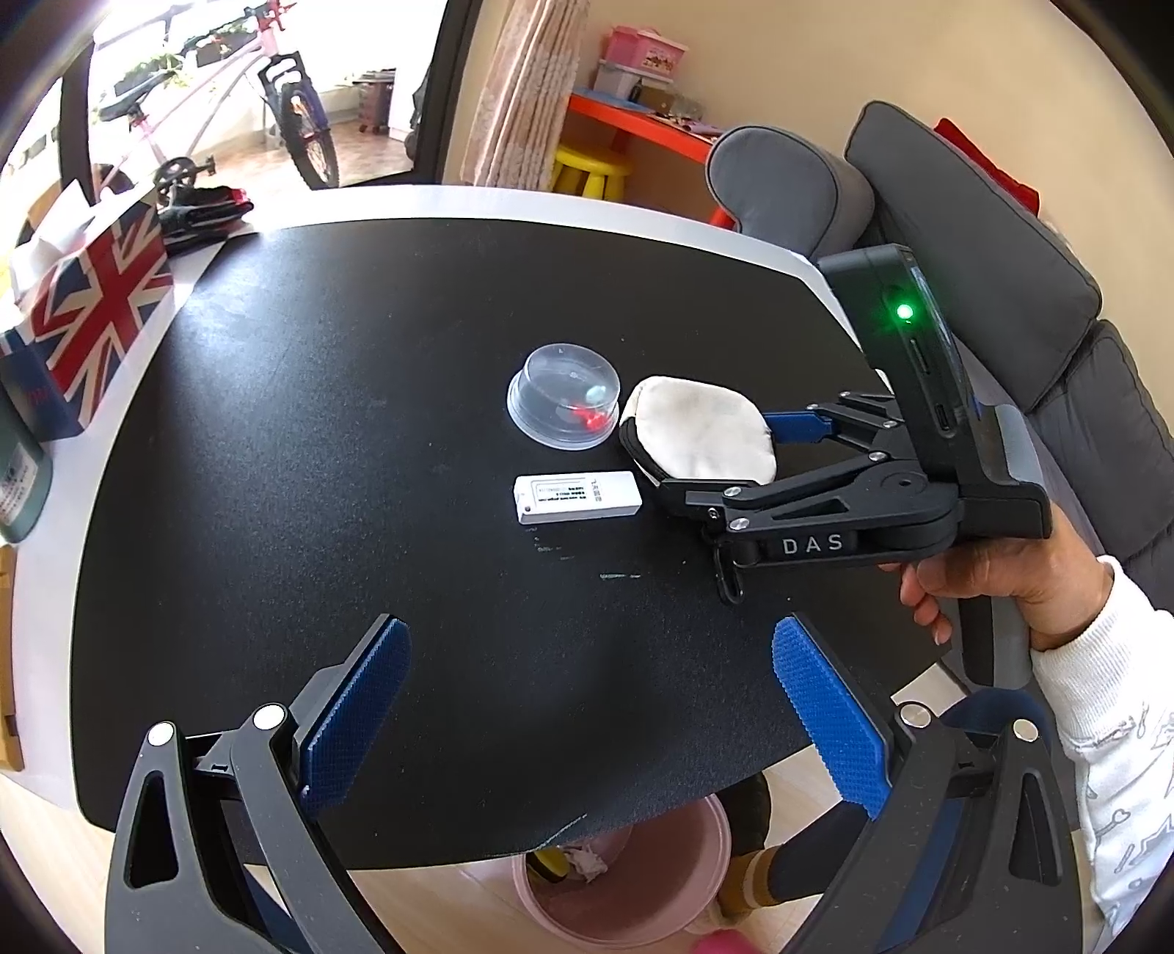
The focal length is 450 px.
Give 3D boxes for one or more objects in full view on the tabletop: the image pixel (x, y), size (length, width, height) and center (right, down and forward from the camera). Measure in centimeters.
clear plastic container: [563, 396], [5.2, 5.0, 2.5], [-1.3, -4.0, 22.8] cm

